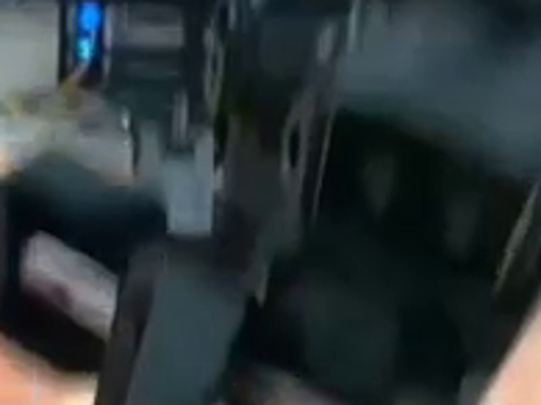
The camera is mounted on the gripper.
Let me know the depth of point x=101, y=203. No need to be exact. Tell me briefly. Roughly 22 centimetres from the viewpoint.
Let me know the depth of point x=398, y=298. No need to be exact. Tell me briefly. Roughly 21 centimetres from the viewpoint.
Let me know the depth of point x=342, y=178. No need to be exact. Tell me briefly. Roughly 21 centimetres from the viewpoint.
